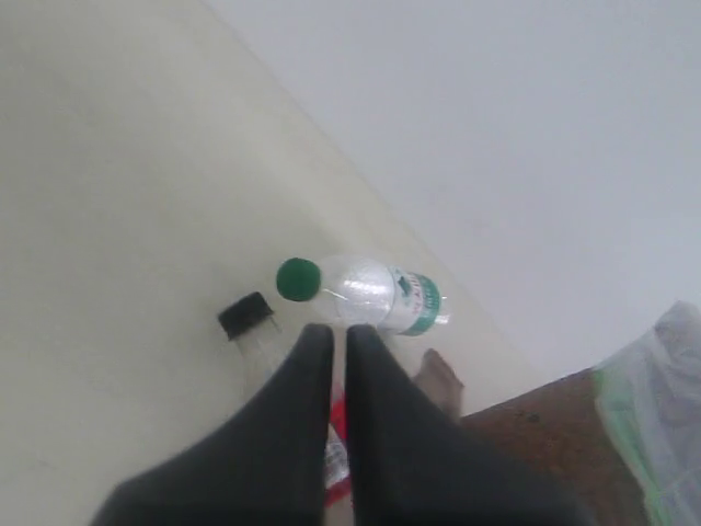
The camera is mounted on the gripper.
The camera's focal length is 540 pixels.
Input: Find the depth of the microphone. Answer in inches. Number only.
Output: Not in view.
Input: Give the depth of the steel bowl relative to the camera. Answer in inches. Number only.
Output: Not visible.
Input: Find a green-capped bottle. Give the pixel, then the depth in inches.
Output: (378, 294), 14.9 inches
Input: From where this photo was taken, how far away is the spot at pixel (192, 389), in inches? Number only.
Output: 11.8
